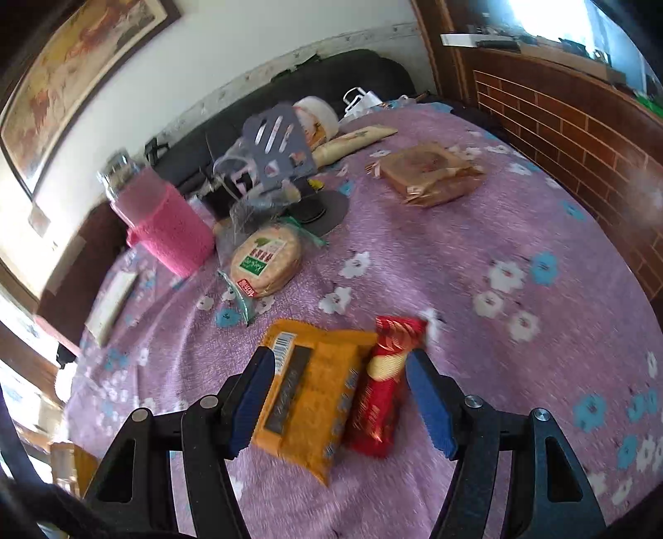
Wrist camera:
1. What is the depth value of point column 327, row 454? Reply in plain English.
In this image, the depth of point column 327, row 454 is roughly 0.114m.
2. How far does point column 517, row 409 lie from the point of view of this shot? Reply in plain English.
Point column 517, row 409 appears at a camera distance of 0.098m.
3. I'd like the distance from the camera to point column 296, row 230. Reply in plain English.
Measured from the camera, point column 296, row 230 is 0.230m away.
